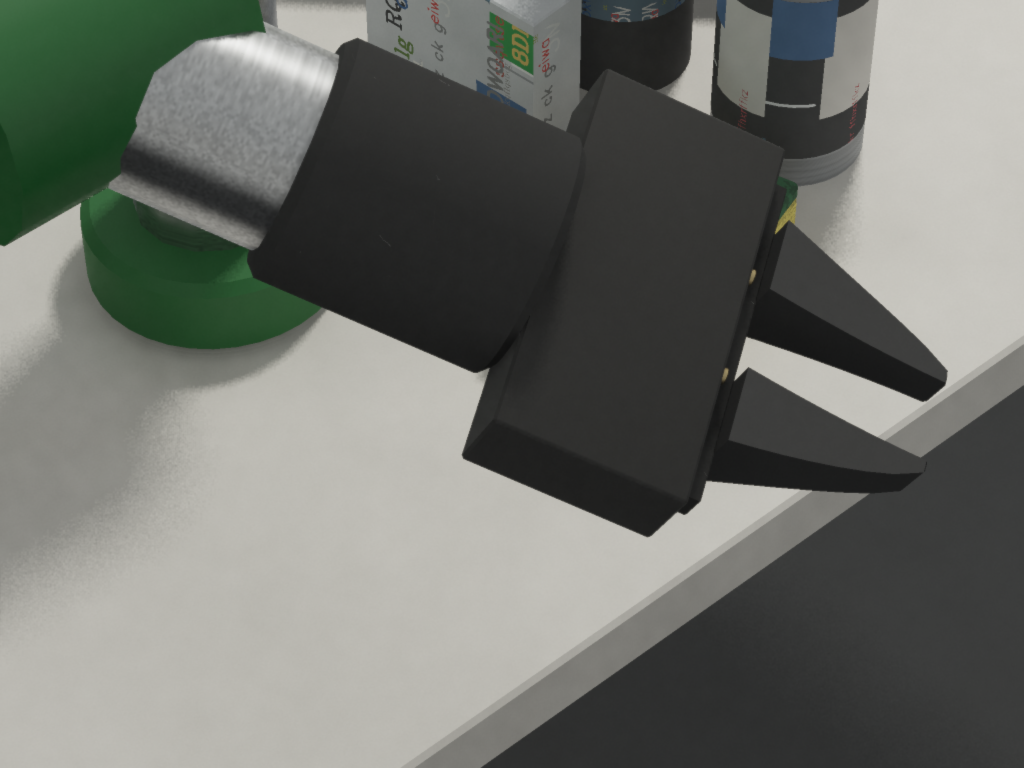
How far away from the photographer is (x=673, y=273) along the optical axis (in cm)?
87.7

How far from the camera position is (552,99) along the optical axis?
1243mm

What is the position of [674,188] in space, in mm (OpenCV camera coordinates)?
(47, -56, 889)

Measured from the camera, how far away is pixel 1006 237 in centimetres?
122.7

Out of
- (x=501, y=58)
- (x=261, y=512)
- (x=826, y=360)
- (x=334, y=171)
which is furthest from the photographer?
(x=501, y=58)

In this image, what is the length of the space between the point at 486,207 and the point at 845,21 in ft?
1.266

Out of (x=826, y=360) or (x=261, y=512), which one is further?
(x=261, y=512)

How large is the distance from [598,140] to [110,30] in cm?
14.9

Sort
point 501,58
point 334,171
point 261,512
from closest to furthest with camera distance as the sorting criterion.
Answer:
point 334,171, point 261,512, point 501,58

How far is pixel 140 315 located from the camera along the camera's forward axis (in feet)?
3.855

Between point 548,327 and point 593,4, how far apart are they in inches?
16.55

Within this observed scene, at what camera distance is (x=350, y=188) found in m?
0.834

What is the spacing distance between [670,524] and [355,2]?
12.65 inches

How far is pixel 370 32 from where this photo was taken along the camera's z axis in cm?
128.4

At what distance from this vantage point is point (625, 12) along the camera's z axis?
1252 millimetres

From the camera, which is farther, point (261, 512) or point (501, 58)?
point (501, 58)

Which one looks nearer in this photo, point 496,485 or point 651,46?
point 496,485

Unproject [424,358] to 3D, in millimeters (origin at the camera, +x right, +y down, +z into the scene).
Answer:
(-33, -10, 1181)

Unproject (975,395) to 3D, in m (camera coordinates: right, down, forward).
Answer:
(0.177, 0.004, 1.185)

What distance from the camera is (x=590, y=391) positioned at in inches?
33.57

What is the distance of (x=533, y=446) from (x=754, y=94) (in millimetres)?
405

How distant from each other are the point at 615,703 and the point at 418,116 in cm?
109.3

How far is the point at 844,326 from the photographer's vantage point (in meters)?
0.895
